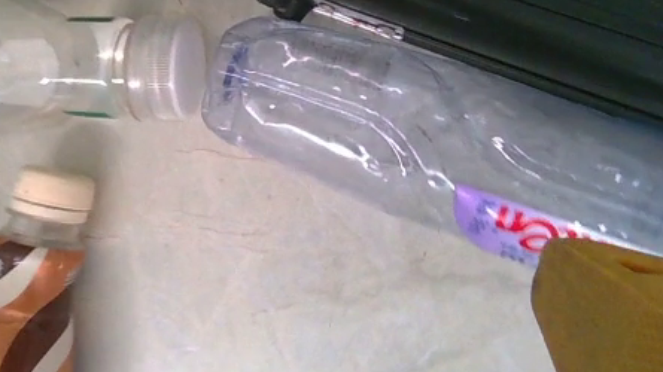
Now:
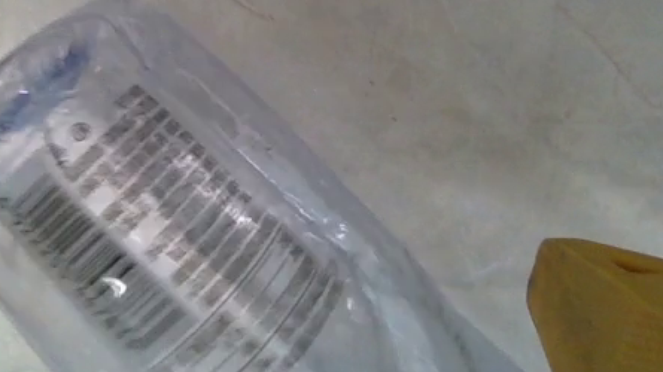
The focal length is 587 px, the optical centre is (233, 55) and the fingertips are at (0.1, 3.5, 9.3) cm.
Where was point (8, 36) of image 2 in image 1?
[143, 302]
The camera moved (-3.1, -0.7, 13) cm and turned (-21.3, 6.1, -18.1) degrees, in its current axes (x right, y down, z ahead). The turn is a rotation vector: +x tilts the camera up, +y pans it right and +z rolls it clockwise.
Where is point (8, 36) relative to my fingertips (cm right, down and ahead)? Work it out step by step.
In image 1: (143, 302)
Lens distortion: small
Without the rotation = (143, 302) rotated by (21.3, -6.1, 18.1) degrees = (50, 30)
Parallax in x = 50 - 8 = 42 px
Pixels from centre = 50 - 233 = -183 px
Depth = (focal length * move right - pixels from centre * move ahead) / parallax = (587 * (-3.1) - (-183) * 13) / 42 = (-1819.7 - (-2379)) / 42 = 559.3 / 42 = 13.3 cm
Right of the camera = (x - centre x) * depth / focal length = (8 - 233) * 13.3 / 587 = -5.1 cm
Down from the camera = (y - centre y) * depth / focal length = (36 - 55) * 13.3 / 587 = -0.4 cm
Offset = (right, down, depth) - fingertips = (-5.1, -0.4, 13.3) - (0.1, 3.5, 9.3) = (-5.2, -3.9, 4.0) cm
Between the fingers? no
